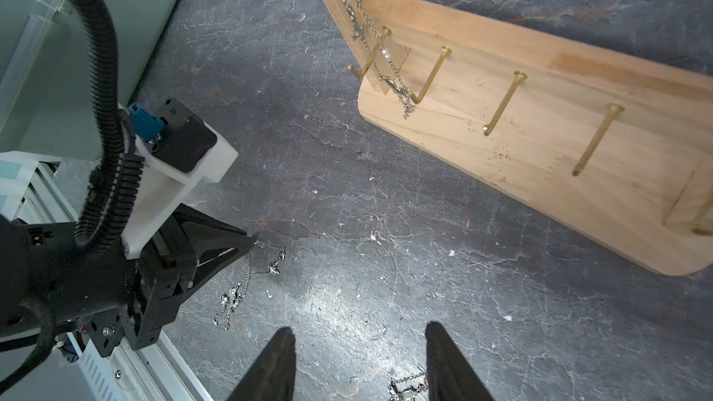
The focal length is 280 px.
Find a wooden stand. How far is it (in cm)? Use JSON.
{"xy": [649, 128], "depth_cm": 11.9}
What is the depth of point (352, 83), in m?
0.27
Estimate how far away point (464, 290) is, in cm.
20.5
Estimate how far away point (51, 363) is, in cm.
39.1
